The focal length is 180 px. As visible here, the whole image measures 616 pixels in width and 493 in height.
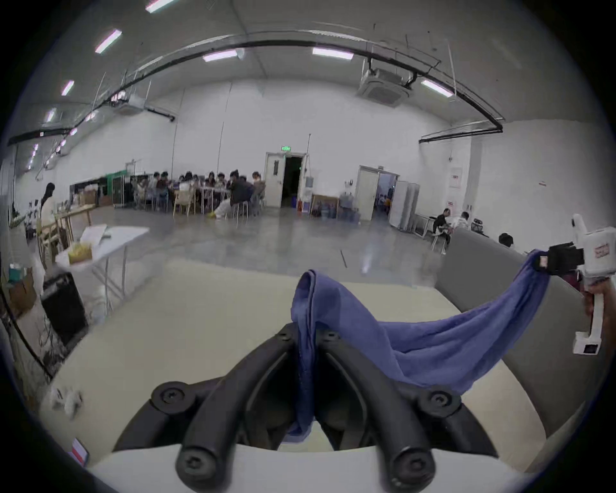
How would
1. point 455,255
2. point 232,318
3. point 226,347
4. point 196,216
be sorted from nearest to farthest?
point 226,347, point 232,318, point 455,255, point 196,216

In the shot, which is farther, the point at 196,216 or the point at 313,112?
the point at 313,112

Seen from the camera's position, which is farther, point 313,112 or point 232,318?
point 313,112

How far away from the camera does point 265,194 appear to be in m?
6.79

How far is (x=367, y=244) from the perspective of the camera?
4.09 metres

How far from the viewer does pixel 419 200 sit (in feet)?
22.16

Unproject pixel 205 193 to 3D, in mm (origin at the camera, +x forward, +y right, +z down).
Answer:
(4556, -2949, -1548)

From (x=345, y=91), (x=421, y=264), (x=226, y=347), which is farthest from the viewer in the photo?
(x=345, y=91)

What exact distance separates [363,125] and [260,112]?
393.5 centimetres

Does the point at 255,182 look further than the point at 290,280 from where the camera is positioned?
Yes

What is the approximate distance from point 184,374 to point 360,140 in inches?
298.56

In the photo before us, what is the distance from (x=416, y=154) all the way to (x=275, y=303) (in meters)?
8.11

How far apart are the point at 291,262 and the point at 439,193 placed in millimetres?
7774

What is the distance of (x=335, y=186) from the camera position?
21.884 feet

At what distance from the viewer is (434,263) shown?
11.288ft

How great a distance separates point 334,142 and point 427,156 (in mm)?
4084

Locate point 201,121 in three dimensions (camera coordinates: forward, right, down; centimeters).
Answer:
(546.5, -439.9, -518.6)

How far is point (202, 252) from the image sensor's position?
7.926 feet

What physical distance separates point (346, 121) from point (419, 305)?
7.04 metres

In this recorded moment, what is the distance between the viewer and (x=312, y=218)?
5.92m

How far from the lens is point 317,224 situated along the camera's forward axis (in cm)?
520.7

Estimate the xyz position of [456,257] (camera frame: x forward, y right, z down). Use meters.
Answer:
(0.993, 1.024, 0.073)

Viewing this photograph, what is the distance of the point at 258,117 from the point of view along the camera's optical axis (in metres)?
5.63
